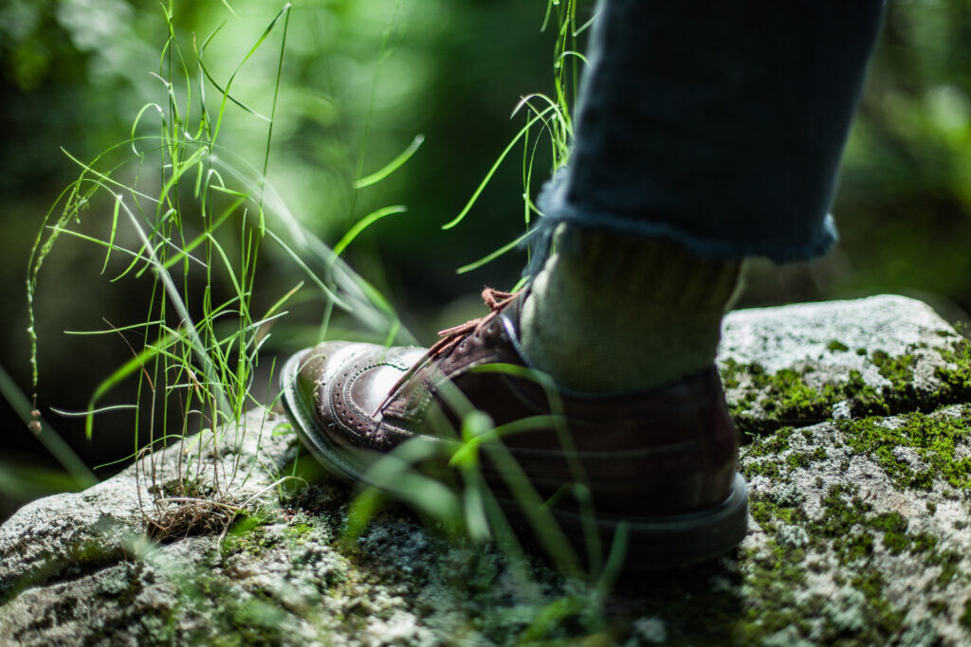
### Find which of the shoe sole and the frayed denim hem lies farther from the camera.
shoe sole

### Could you tell me the width of the brown leather brogue shoe? Answer in centimetres. Just the number.
12

### narrower than 20 cm, the ribbed olive sock? Reply YES or NO.
YES.

### How long is the frayed denim hem from one end to the other? Answer in centimetres. Just the number.
14

